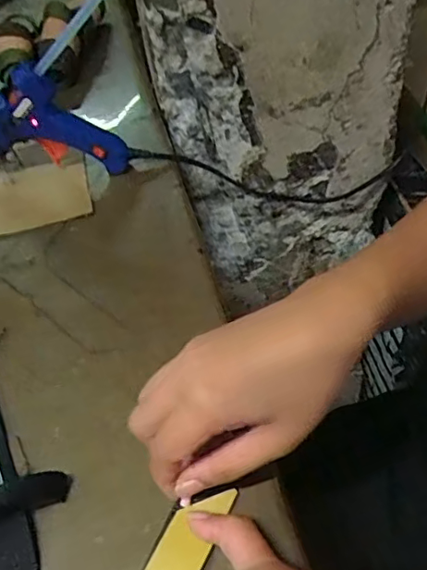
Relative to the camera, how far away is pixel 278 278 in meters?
0.641

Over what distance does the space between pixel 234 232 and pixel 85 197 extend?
17.4 cm

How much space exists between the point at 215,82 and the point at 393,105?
16.0cm

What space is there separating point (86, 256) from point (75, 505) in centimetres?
19.7

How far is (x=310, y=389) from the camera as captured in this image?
252 millimetres

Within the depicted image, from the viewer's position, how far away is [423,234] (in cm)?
32.1

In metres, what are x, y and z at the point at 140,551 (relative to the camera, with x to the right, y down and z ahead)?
(-0.038, 0.139, 0.280)

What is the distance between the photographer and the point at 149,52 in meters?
0.511

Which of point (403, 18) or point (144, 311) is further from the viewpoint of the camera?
point (403, 18)

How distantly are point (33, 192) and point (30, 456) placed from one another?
0.258 metres

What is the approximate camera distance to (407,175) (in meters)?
0.702

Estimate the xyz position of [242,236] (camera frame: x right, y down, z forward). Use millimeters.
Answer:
(31, -50, 594)

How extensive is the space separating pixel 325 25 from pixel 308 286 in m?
0.251

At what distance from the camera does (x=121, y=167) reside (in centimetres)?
50.6

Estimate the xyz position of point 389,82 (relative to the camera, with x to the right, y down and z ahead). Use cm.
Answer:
(15.1, -17.1, 49.0)

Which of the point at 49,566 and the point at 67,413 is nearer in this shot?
the point at 49,566

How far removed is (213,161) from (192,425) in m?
0.368

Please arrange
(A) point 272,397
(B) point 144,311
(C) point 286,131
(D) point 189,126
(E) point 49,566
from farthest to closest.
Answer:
(D) point 189,126, (C) point 286,131, (B) point 144,311, (E) point 49,566, (A) point 272,397

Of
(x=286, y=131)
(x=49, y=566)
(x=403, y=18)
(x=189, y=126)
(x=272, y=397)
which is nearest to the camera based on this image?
(x=272, y=397)

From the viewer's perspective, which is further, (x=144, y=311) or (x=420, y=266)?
(x=144, y=311)

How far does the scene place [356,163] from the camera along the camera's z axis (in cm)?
54.2

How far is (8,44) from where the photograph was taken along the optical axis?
620mm

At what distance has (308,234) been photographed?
0.602 metres
